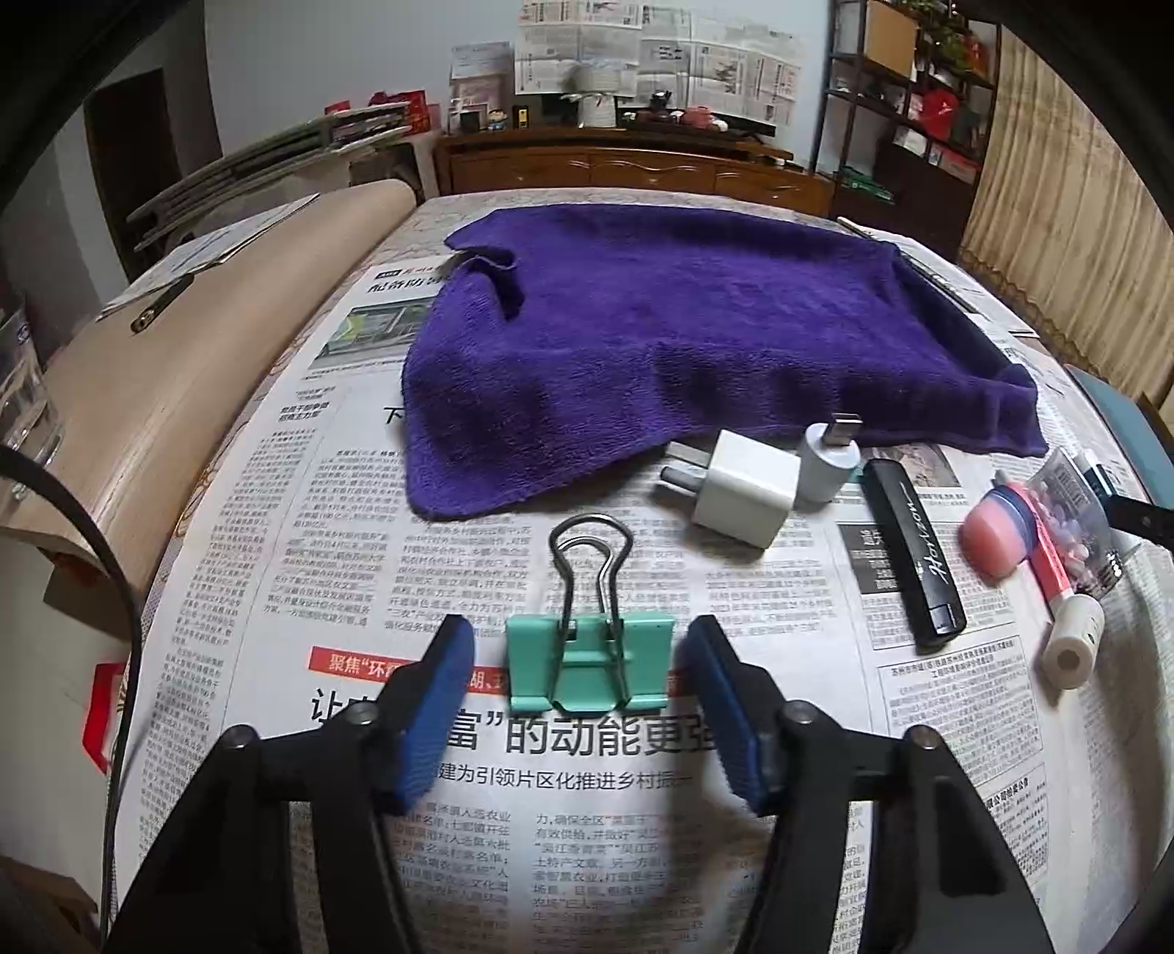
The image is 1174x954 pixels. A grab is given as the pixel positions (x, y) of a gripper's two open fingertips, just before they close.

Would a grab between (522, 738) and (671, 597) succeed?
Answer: No

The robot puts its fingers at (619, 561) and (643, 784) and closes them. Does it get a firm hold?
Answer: Yes

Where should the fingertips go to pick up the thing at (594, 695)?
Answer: [[588, 593], [591, 747]]

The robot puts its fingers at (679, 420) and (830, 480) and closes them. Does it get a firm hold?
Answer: No

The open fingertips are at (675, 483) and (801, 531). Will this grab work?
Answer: Yes

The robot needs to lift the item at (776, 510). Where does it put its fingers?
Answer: [[669, 481], [806, 531]]

